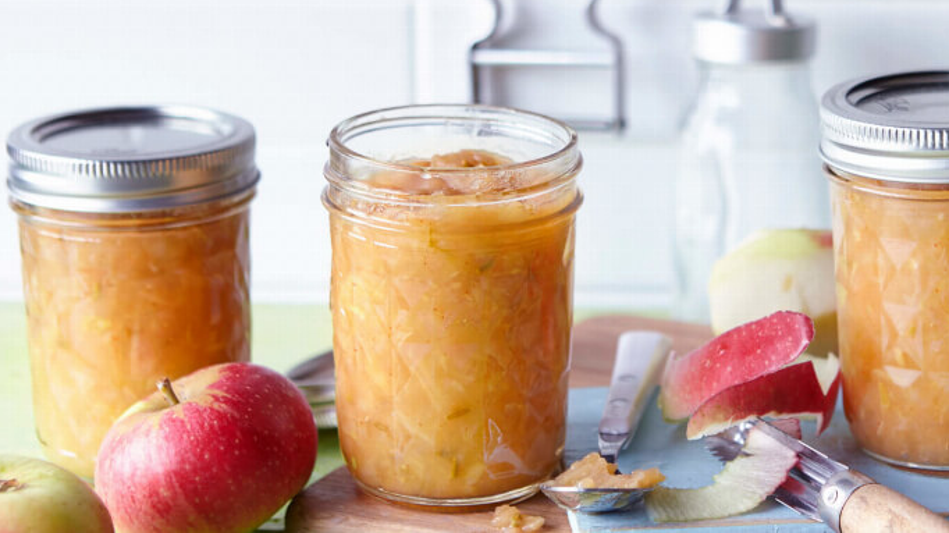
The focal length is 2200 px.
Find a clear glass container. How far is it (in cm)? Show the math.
Position in the image: (451, 301)
Opposite edges: (451, 109), (451, 505)
Size in pixels = 505 − 109 = 396 px
True size ≈ 11.3 cm
Distance = focal length × true size / size in pixels = 2200 × 11.3 / 396 = 62.8 cm
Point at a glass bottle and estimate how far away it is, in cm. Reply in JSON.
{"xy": [745, 135], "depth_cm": 82.2}
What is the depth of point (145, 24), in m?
0.819
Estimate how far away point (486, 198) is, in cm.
61.5
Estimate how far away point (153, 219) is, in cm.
65.6
